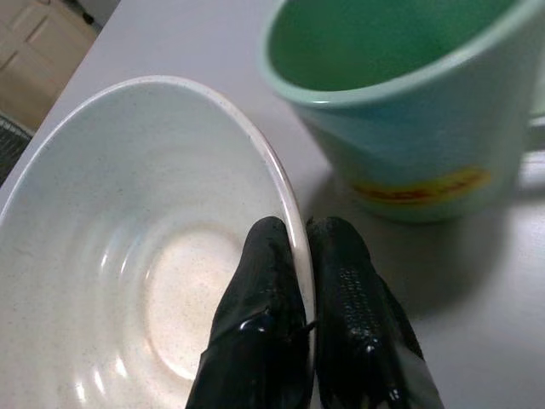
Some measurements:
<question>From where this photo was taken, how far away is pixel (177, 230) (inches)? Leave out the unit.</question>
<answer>6.4</answer>
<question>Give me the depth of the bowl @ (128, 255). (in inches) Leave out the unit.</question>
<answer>6.8</answer>
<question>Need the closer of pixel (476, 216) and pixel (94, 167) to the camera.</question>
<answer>pixel (476, 216)</answer>
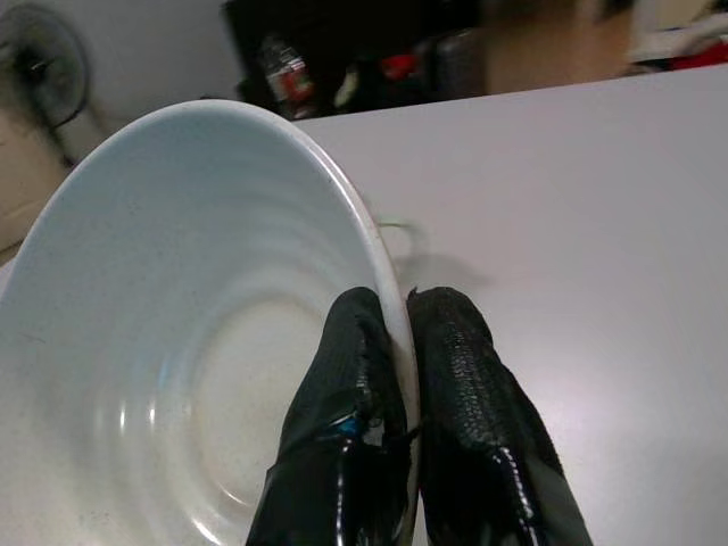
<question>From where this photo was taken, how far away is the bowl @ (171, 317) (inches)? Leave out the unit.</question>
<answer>6.3</answer>
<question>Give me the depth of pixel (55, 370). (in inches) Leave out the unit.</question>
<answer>6.0</answer>
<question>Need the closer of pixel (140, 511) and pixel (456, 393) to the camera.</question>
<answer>pixel (456, 393)</answer>
